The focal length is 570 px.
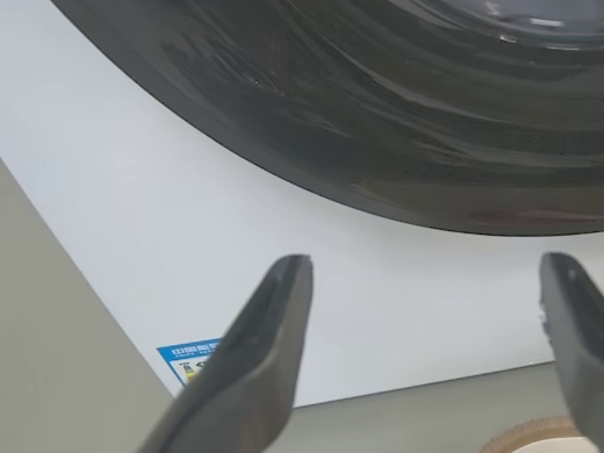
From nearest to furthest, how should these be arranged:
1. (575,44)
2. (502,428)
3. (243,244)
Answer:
(575,44)
(243,244)
(502,428)

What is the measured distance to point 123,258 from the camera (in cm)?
36.3

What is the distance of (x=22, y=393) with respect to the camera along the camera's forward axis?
2.028 ft

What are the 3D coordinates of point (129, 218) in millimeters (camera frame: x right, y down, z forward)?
(-92, -4, 341)

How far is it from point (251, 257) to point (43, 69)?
0.478ft

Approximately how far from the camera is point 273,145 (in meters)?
0.274

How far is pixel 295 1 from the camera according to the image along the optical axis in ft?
0.795

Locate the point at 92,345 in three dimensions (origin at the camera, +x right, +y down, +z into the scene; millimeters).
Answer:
(-208, 121, 639)

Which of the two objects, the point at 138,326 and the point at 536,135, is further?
the point at 138,326

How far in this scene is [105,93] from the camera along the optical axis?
282 mm

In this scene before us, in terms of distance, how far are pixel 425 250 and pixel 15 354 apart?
48.7cm

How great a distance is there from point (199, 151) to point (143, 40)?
0.074 m

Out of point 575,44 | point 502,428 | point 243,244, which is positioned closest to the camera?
point 575,44

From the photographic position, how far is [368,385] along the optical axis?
476mm

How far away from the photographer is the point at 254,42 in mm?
246

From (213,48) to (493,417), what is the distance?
1.234ft

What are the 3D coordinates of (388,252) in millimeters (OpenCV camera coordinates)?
(54, 16, 358)

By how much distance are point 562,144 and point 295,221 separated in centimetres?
15.6

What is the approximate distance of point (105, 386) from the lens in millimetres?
597

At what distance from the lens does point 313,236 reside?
1.143 ft

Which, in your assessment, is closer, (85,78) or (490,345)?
(85,78)

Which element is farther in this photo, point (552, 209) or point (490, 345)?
point (490, 345)

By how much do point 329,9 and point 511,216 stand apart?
14.2cm
